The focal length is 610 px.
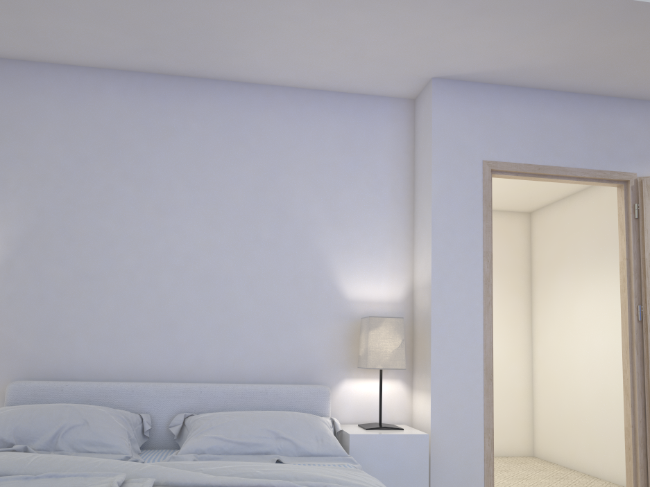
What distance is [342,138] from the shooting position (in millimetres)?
3594

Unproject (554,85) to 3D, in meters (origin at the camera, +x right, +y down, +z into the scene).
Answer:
(1.28, -0.88, 3.49)

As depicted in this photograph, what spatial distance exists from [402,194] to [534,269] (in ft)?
10.7

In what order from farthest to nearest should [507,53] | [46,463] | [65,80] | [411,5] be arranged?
[65,80]
[507,53]
[411,5]
[46,463]

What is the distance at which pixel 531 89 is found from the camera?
3.52 metres

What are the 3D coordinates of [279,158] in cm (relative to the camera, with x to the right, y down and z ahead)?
(-25, -48, 351)

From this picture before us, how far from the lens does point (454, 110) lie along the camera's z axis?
11.2 feet

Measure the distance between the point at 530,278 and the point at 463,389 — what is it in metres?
3.52

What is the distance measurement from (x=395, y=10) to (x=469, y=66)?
678 mm

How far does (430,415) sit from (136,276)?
1.70m

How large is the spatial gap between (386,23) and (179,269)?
5.32 feet

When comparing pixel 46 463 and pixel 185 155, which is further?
pixel 185 155

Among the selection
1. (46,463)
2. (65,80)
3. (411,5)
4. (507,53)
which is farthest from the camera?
(65,80)

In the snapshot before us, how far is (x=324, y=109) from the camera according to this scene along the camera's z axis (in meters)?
3.61

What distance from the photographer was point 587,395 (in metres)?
5.26

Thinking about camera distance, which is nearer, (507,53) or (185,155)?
(507,53)

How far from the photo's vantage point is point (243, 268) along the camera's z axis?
11.0ft

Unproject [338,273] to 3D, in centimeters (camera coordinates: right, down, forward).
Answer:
(7, 17, 345)

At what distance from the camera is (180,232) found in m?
3.34

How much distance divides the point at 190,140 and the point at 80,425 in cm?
161

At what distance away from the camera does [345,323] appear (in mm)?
3412

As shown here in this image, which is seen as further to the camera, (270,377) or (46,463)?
(270,377)

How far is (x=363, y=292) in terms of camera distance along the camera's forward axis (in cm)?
346
